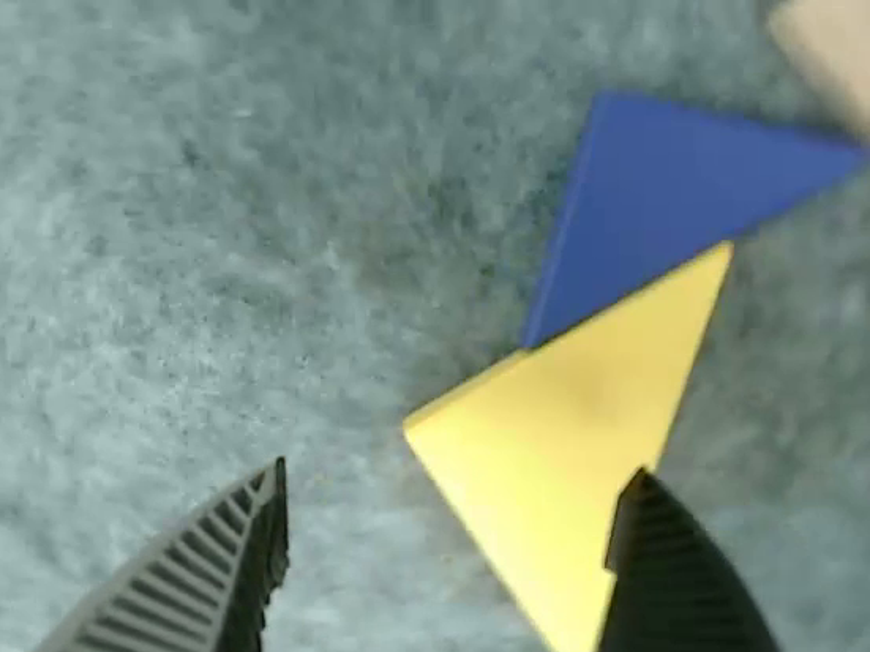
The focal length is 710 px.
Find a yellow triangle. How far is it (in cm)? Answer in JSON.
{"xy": [531, 449], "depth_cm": 14.8}
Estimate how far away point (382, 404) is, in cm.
15.9
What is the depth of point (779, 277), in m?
0.140
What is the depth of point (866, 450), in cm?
14.7
